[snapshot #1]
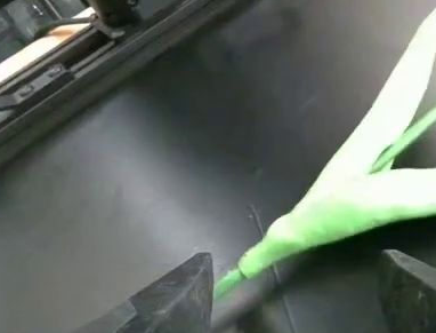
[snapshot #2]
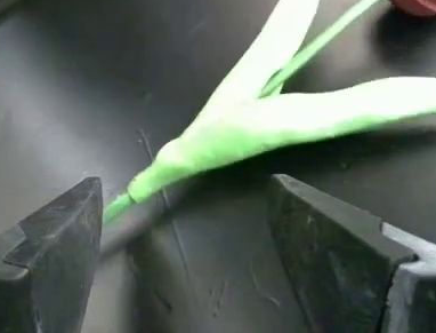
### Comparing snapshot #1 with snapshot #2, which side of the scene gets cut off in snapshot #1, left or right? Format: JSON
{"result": "right"}

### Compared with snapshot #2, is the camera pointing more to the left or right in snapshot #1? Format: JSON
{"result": "left"}

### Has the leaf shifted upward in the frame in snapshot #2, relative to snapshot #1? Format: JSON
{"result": "yes"}

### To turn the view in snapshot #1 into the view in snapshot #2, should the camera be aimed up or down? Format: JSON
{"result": "down"}

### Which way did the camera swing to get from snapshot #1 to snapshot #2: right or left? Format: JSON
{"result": "right"}

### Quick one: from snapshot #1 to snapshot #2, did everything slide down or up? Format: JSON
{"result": "up"}

